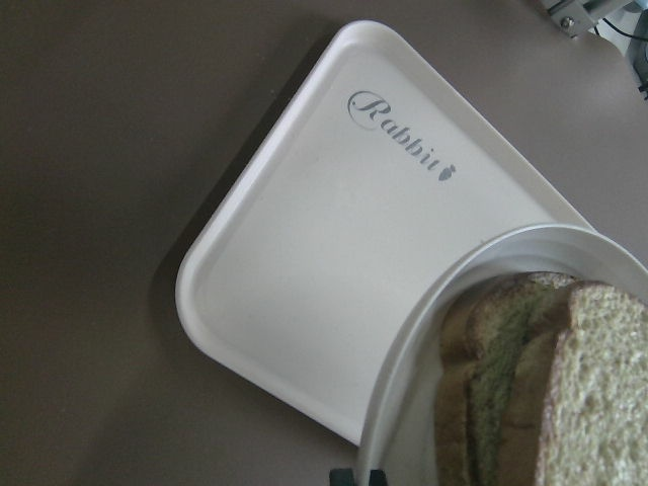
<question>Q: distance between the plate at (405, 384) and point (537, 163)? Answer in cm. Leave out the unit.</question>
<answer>25.1</answer>
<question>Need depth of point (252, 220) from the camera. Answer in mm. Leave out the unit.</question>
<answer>250</answer>
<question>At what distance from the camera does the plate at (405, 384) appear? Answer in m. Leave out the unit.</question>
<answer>0.184</answer>
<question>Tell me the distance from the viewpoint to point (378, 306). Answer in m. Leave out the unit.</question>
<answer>0.278</answer>
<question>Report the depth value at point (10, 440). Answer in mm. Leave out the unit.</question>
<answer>190</answer>
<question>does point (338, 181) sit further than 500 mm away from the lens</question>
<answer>no</answer>
